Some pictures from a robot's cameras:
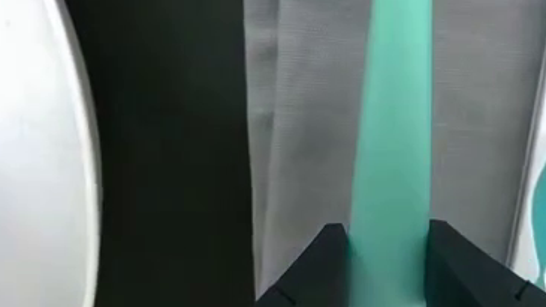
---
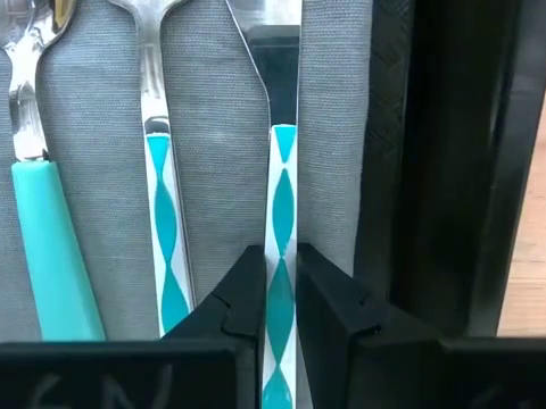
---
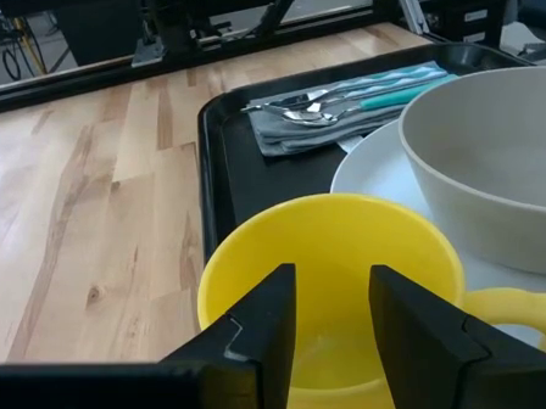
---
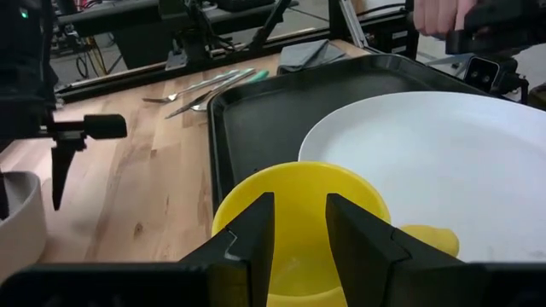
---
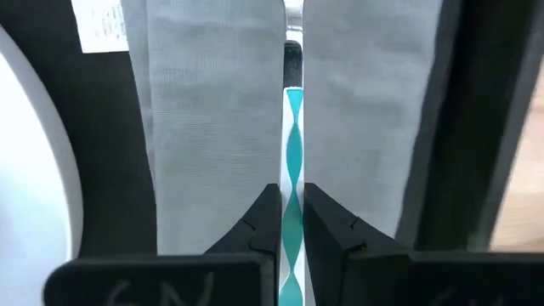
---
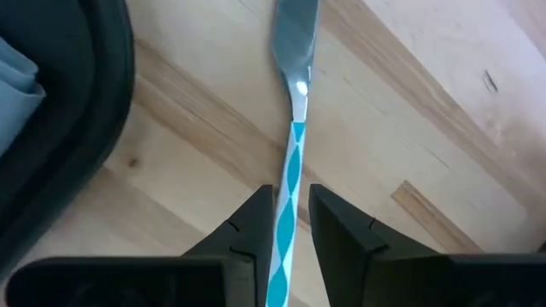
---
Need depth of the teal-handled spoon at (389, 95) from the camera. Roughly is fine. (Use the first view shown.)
10cm
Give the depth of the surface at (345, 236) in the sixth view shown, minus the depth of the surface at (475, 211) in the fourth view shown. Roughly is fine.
-16cm
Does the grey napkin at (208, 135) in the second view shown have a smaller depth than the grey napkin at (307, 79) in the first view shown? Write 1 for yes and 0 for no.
1
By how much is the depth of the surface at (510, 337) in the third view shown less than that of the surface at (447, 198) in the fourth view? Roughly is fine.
18cm
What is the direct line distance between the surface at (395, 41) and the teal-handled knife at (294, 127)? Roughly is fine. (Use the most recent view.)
6cm
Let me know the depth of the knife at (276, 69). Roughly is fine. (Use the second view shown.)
9cm
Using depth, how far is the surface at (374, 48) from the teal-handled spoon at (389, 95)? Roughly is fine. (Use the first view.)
1cm
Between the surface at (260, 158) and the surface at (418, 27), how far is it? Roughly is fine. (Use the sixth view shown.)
10cm
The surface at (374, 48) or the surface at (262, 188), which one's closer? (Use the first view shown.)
The surface at (374, 48)
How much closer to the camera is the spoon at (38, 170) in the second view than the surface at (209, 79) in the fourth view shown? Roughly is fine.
52cm
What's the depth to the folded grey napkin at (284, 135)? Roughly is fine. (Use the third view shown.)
39cm
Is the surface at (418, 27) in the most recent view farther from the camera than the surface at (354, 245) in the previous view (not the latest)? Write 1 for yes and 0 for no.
1
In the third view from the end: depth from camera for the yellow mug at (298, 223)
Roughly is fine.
20cm
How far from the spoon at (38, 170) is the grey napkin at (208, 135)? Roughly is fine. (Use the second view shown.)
5cm
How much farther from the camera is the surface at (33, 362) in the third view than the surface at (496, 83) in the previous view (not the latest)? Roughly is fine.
13cm
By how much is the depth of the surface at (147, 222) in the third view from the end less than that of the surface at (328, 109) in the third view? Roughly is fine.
13cm
